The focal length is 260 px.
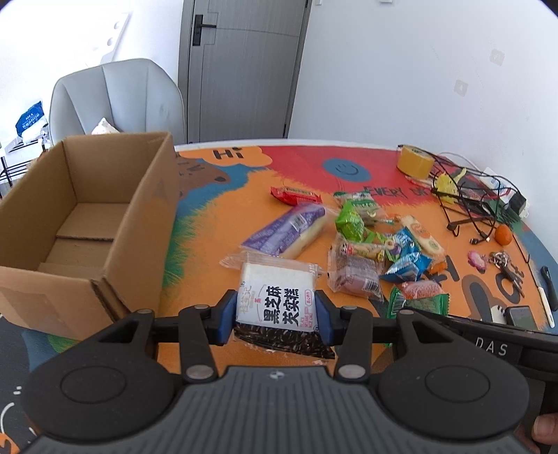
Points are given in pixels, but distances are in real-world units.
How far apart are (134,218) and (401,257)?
0.253m

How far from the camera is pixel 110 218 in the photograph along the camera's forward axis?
256 millimetres

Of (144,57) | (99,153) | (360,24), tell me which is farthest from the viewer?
(144,57)

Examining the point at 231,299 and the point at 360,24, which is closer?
the point at 231,299

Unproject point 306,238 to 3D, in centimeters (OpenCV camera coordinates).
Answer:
(3.1, 0.4, 27.0)

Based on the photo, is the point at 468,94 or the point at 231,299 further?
the point at 468,94

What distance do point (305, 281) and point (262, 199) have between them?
0.688 ft

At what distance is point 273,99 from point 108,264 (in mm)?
1905

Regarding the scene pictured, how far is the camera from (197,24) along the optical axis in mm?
1172

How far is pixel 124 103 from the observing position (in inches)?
25.36

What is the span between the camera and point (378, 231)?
1.052 feet

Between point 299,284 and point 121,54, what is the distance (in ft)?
5.901

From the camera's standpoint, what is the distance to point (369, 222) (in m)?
0.323

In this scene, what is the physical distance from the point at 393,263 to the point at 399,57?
1.022 m

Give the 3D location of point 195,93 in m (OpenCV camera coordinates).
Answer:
(-0.542, -0.946, 1.501)

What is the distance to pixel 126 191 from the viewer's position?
26.4 cm

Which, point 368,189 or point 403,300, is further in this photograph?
point 368,189

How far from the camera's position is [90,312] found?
0.375 ft

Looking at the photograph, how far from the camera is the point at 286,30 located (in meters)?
1.383

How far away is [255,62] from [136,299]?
1.813 m

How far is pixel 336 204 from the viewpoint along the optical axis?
0.357 metres

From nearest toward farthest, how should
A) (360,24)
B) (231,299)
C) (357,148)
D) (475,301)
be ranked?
1. (231,299)
2. (475,301)
3. (357,148)
4. (360,24)

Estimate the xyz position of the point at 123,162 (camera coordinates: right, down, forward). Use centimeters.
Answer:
(-16.7, -7.9, 24.2)
